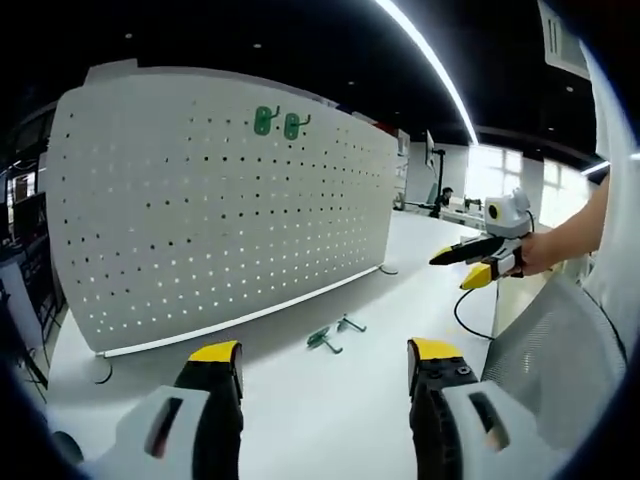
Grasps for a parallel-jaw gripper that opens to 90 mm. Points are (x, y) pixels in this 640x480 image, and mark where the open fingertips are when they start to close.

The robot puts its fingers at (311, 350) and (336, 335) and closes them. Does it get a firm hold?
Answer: No

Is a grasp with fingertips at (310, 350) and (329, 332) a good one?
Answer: No

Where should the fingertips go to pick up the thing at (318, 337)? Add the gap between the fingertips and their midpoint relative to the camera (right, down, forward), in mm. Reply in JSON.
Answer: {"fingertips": [[315, 331], [325, 353]], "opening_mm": 51, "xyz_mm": [-4, 147, 296]}

